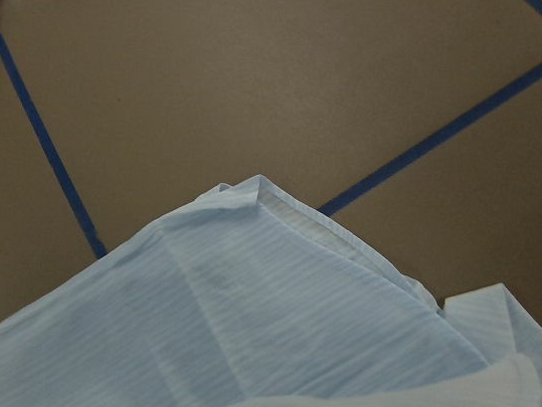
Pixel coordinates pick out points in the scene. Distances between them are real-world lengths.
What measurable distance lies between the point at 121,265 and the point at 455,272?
240 mm

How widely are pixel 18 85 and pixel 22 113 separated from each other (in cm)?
3.1

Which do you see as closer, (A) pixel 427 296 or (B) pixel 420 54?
(A) pixel 427 296

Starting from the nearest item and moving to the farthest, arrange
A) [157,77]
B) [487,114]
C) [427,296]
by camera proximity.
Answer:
[427,296], [487,114], [157,77]

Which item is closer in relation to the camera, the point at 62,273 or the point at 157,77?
the point at 62,273

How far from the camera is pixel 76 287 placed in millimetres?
349

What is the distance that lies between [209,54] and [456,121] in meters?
0.210

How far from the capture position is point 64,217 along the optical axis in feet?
1.230

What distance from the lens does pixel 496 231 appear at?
322mm

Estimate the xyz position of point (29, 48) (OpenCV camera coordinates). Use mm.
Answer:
(-233, -149, 439)

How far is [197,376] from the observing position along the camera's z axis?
31.6 cm

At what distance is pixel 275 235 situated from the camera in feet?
1.120

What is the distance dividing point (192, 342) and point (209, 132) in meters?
0.166

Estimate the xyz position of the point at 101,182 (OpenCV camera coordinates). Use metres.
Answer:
(-0.141, -0.018, 0.381)

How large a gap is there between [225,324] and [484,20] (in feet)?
1.016

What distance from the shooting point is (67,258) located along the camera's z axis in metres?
0.362

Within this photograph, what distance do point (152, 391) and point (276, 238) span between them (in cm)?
13.6

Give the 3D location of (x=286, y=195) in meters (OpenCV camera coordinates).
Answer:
(0.011, -0.006, 0.352)

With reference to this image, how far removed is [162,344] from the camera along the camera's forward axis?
1.072 ft

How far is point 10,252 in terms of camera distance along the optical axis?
37.2cm

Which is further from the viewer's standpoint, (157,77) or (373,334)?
(157,77)

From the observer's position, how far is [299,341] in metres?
0.313

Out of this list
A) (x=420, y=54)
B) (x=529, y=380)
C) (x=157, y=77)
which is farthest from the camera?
(x=157, y=77)
